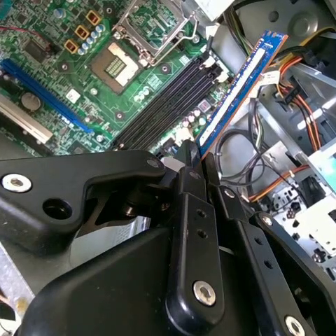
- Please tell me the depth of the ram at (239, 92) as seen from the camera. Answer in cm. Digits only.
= 14.7
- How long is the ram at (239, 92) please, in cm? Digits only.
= 7.0
